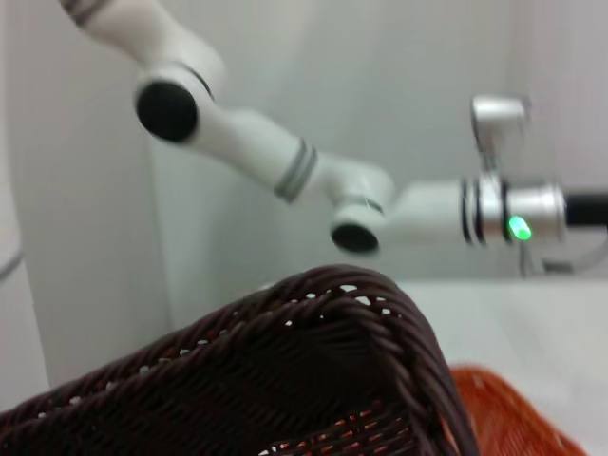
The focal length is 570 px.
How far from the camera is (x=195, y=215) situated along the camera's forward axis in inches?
42.31

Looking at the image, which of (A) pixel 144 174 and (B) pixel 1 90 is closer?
(B) pixel 1 90

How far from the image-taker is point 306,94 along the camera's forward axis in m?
0.96

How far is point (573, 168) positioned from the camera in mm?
940

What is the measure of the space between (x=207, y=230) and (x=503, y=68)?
0.58 meters

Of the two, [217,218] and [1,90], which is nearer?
[1,90]

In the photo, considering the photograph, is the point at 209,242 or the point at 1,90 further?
the point at 209,242

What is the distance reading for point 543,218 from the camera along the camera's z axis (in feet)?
1.86

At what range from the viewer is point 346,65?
37.05 inches

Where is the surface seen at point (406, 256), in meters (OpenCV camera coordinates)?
(0.170, 0.049, 1.021)

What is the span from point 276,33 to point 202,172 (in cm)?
27.8

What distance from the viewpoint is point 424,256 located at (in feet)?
3.34

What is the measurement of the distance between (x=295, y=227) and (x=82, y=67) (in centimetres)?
43.5

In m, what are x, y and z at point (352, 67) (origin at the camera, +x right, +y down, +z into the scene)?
(0.069, -0.264, 0.941)

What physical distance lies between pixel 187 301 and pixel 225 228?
17.6cm

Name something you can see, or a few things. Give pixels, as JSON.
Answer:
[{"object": "orange basket", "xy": [503, 419]}]

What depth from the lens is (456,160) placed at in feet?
3.16

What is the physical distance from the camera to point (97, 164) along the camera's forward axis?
929 mm
